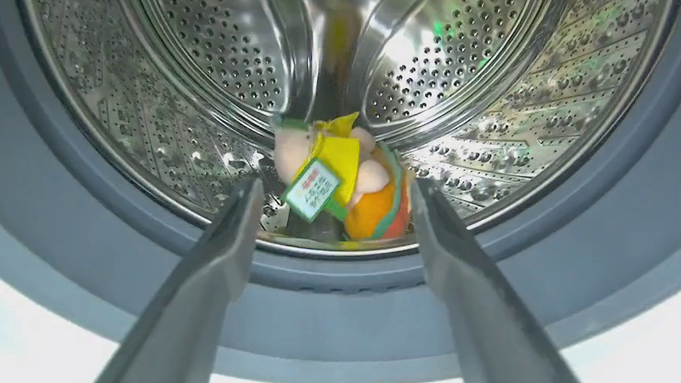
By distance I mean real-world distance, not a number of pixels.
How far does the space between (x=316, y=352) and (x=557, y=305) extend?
0.418 ft

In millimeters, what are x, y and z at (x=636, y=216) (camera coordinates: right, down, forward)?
(137, 12, 171)

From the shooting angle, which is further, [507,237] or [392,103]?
[392,103]

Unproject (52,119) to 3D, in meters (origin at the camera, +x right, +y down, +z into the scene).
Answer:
(-0.147, -0.036, 0.188)

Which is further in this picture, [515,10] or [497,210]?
[515,10]

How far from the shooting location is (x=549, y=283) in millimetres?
194

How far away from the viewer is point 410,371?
0.696ft

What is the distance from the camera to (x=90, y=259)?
0.595ft

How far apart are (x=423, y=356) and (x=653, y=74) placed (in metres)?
0.18

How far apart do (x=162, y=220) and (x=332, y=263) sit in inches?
4.59

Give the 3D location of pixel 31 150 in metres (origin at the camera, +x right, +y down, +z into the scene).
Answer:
(-0.143, -0.019, 0.170)

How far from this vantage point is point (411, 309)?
230 millimetres

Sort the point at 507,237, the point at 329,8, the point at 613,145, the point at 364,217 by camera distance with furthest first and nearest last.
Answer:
the point at 329,8
the point at 364,217
the point at 507,237
the point at 613,145

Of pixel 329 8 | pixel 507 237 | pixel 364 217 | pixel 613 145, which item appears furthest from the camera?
pixel 329 8

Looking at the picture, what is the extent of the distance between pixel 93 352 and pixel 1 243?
10.0 cm

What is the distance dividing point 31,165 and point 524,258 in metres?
0.26

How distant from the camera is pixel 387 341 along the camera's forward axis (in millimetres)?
218

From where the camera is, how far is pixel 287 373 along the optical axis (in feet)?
0.69

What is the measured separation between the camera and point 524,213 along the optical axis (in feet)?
0.75

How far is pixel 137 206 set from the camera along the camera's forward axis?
22.9cm

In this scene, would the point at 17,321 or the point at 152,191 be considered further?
the point at 152,191

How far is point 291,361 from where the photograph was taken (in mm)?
209

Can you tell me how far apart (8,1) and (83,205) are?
0.10m
